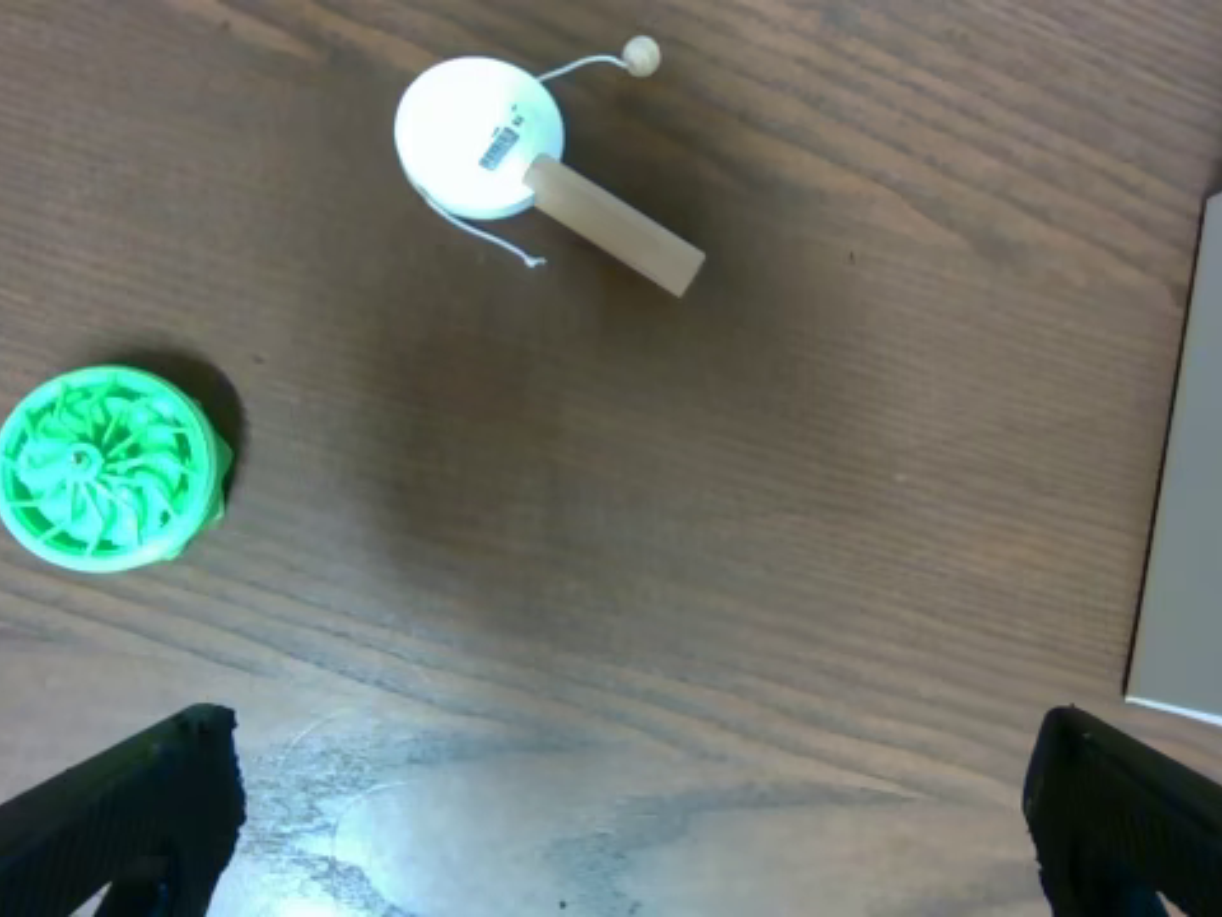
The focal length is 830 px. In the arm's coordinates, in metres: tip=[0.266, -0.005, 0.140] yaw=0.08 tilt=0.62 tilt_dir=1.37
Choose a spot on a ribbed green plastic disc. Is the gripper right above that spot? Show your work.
Ribbed green plastic disc: at (110, 449)
Going straight down, the gripper lands at: (516, 646)
Error right in the picture ~ -0.104 m
Error up in the picture ~ 0.050 m
Picture right, in the arm's axes = (cos(yaw), sin(yaw)) = (cos(0.08), sin(0.08)) = (0.997, 0.080)
Picture up, in the arm's axes = (-sin(yaw), cos(yaw)) = (-0.080, 0.997)
Move = error right * picture right + error up * picture up = -0.104 * (0.997, 0.080) + 0.050 * (-0.080, 0.997) = (-0.108, 0.042) m
New position = tip + move = (0.266, -0.005) + (-0.108, 0.042) = (0.158, 0.037) m
Length of the move = sqrt((-0.108)**2 + 0.042**2) = 0.116 m
Lined up (within 0.02 m)? 0.116 >= 0.02, so no
